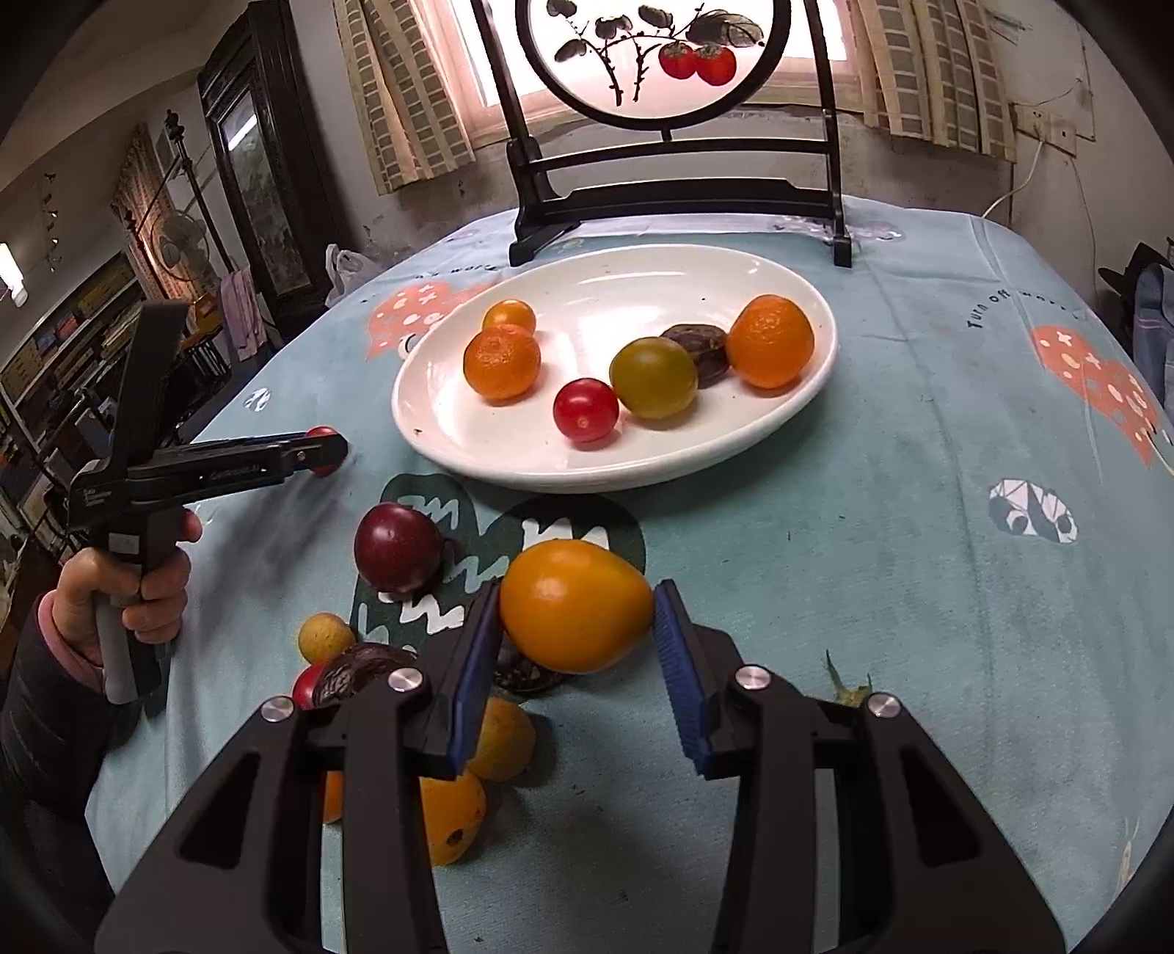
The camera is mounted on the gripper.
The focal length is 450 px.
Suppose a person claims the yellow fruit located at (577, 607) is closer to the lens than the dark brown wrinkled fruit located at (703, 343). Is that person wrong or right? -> right
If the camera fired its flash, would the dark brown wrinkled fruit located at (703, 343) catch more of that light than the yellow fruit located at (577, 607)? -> no
